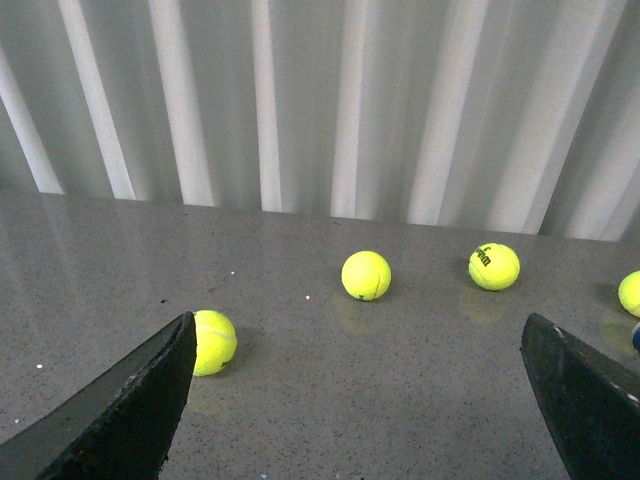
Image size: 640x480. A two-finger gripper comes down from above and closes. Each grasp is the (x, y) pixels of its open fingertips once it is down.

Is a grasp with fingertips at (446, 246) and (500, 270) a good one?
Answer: No

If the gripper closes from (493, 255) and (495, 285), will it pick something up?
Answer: Yes

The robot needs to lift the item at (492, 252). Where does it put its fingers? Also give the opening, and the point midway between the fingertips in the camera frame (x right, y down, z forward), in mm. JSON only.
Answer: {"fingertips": [[465, 264], [521, 272]], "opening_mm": 80, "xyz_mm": [255, 33, 586]}

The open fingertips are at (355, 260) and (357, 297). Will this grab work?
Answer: Yes

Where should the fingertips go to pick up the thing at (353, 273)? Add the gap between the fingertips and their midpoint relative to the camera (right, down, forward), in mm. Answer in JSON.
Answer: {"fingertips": [[340, 280], [393, 276]], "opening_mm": 76, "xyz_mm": [65, 44, 546]}

